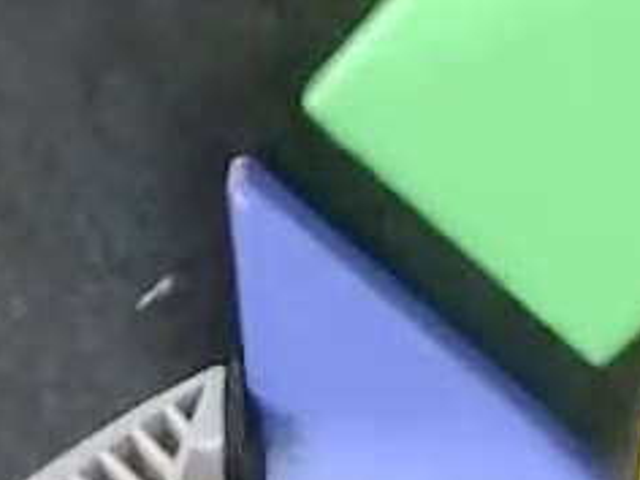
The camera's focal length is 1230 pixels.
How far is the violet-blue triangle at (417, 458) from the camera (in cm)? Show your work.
Real size ≈ 2.7 cm
Edge pixels: (267, 473), (569, 443)
Apparent size = √((569 - 267)² + (473 - 443)²) = 303 px
Depth = focal length · real size / apparent size = 1230 · 2.7 / 303 = 11.0 cm
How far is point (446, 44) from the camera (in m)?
0.097
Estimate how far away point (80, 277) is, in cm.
11.5
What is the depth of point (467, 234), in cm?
10.2
